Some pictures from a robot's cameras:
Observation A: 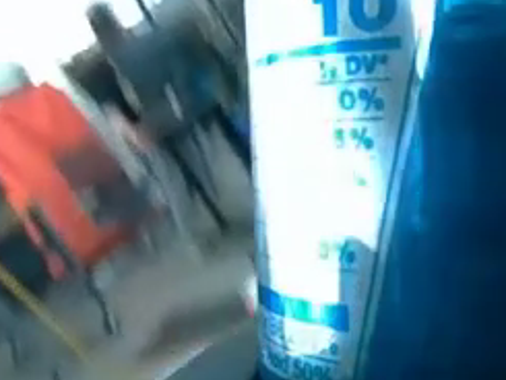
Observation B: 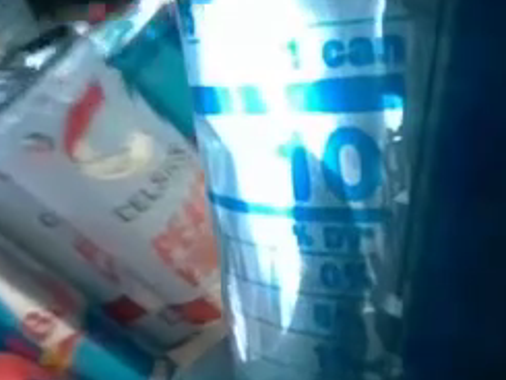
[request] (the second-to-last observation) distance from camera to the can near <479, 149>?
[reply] 61mm
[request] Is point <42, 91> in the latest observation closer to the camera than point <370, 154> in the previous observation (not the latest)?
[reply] no
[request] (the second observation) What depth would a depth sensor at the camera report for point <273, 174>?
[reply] 62mm
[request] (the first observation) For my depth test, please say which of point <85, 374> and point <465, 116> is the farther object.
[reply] point <85, 374>
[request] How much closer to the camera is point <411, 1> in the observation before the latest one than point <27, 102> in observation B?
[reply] 182mm
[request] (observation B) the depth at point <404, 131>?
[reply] 54mm
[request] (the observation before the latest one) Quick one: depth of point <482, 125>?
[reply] 61mm
